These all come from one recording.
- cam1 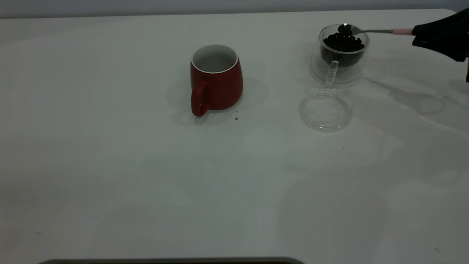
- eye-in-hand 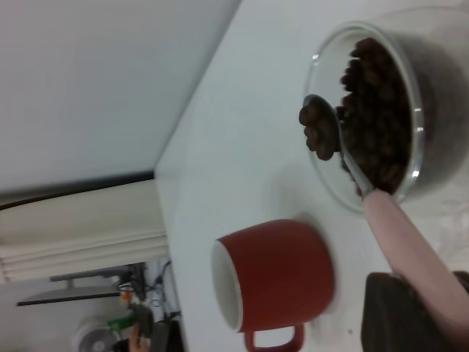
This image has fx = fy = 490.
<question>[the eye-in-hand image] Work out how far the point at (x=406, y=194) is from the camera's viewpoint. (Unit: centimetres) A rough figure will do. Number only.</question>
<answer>22</answer>
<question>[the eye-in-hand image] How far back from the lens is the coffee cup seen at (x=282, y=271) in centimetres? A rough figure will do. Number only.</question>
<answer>39</answer>
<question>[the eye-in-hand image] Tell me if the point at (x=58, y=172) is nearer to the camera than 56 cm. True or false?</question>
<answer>false</answer>
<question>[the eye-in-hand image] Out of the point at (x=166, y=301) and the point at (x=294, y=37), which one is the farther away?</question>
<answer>point at (x=166, y=301)</answer>
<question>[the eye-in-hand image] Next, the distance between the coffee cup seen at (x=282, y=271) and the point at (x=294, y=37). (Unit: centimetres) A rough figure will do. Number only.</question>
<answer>19</answer>
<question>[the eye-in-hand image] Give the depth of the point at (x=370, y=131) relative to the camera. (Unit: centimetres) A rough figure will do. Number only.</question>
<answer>24</answer>
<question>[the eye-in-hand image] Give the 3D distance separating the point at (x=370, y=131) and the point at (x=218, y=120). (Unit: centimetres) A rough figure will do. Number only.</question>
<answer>40</answer>
